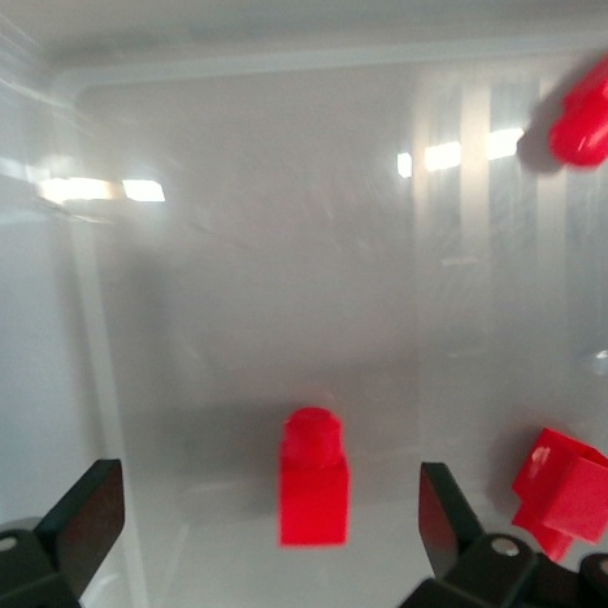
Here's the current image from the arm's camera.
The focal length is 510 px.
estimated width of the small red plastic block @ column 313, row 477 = 3 cm
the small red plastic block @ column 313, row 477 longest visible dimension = 6 cm
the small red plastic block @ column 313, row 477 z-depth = 22 cm
